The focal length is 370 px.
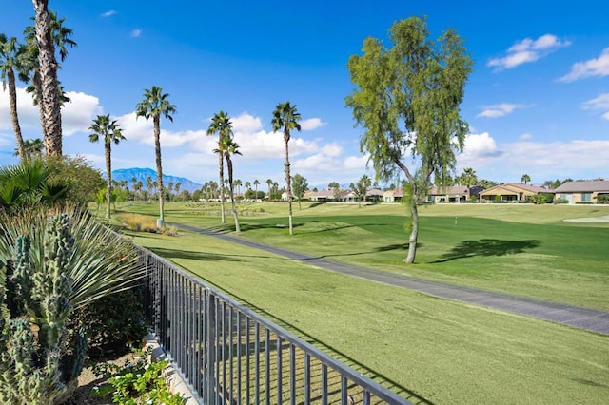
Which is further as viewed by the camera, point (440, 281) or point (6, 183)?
point (440, 281)

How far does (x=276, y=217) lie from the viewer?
7300 cm

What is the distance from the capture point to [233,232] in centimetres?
4409

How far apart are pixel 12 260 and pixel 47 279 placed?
920 millimetres

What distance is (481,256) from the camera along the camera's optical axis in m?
28.2

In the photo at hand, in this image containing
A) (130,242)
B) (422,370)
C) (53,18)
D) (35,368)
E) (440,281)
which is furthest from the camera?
(53,18)

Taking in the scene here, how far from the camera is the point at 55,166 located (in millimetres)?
11125

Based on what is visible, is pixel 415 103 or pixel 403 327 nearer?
pixel 403 327

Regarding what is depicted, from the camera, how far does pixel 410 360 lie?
6.22m

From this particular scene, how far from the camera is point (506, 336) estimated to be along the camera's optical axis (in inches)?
344

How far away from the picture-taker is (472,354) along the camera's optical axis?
6.88m

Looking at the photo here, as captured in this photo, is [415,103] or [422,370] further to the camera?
[415,103]

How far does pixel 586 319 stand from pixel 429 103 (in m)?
15.3

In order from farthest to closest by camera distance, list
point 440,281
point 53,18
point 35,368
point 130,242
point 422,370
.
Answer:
point 53,18, point 440,281, point 130,242, point 422,370, point 35,368

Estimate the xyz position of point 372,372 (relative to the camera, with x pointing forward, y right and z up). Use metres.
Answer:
(5.58, 1.04, -2.60)

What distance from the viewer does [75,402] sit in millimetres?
4613

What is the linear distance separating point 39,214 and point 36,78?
107 feet

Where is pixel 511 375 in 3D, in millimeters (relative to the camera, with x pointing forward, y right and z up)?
(6078, 3446, -2875)

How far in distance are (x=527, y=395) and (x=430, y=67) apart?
21.8m

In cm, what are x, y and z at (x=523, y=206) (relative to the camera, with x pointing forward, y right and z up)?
(7719, 4637, -91)

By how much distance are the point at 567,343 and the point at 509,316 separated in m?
2.81

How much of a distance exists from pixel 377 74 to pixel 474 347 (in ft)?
66.9

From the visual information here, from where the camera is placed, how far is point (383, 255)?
29750mm
